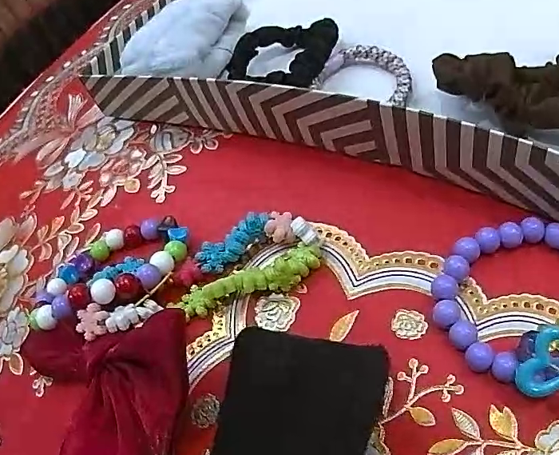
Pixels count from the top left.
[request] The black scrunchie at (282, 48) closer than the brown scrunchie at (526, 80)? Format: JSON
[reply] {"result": false}
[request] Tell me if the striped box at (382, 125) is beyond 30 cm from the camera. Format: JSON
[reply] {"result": false}
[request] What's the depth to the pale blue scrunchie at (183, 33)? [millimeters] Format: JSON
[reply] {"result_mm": 260}
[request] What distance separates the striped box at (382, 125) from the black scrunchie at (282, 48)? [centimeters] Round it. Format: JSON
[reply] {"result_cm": 13}
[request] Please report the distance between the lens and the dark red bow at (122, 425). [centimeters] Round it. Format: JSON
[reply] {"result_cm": 14}
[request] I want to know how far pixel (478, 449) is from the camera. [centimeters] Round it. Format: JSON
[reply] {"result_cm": 13}
